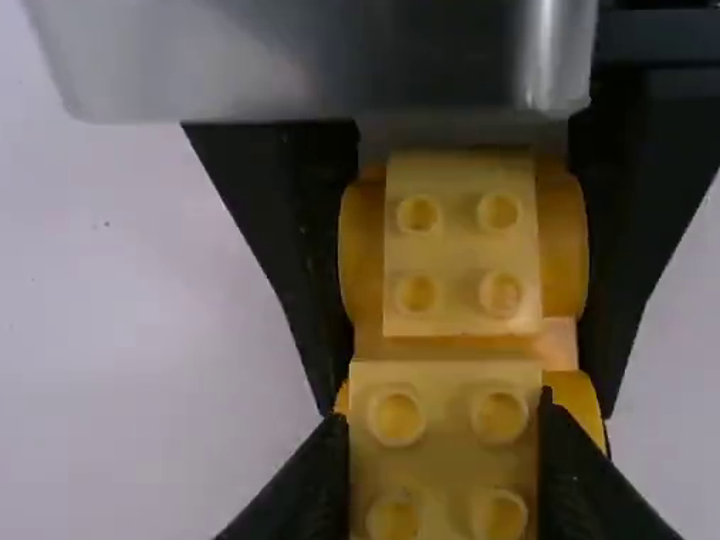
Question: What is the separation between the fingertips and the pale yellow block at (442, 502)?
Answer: Around 1.0 centimetres to the pale yellow block at (442, 502).

